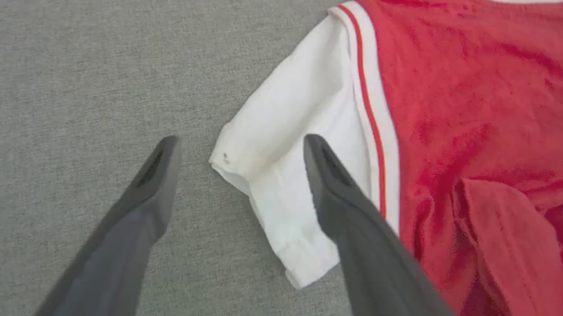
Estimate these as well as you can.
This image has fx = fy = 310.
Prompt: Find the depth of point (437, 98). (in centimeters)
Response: 20.4 centimeters

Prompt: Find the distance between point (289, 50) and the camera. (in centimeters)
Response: 19.6 centimeters

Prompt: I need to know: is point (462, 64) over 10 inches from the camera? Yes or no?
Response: no

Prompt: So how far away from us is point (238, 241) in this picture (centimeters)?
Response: 17.2 centimeters

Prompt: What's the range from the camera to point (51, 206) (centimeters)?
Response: 15.3 centimeters

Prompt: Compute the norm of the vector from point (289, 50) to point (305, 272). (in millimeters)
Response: 131 millimeters

